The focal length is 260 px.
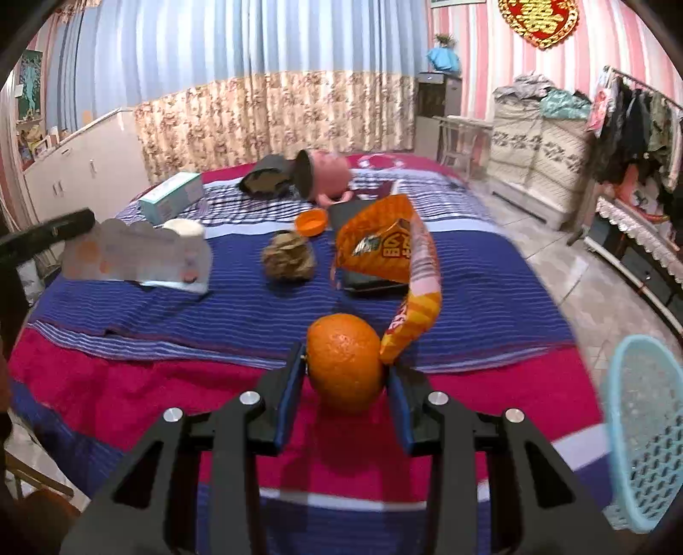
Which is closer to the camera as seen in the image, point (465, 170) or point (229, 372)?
point (229, 372)

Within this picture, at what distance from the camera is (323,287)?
0.230 m

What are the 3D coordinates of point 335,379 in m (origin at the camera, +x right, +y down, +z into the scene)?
(-0.003, 0.039, 0.098)

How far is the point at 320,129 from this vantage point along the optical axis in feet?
7.429

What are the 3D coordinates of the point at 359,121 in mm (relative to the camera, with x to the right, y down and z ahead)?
(173, -1628, 2332)

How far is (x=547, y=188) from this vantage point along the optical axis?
132.4cm

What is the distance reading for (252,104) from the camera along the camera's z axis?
181.3 centimetres

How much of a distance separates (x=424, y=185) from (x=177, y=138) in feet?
7.455

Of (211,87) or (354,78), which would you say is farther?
(354,78)

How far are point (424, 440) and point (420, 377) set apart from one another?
33 mm

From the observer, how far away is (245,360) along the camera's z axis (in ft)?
0.558

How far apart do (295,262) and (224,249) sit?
119mm

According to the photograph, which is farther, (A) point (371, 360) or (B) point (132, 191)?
(B) point (132, 191)

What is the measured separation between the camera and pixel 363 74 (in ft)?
6.582

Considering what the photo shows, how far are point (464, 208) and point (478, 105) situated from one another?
2.564 metres

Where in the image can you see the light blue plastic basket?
[648,435]

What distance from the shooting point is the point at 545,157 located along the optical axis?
123.4 centimetres

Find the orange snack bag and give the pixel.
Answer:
[391, 256]

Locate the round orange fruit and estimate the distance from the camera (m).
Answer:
(344, 361), 0.100 m

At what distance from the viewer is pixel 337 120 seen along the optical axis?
2.262m
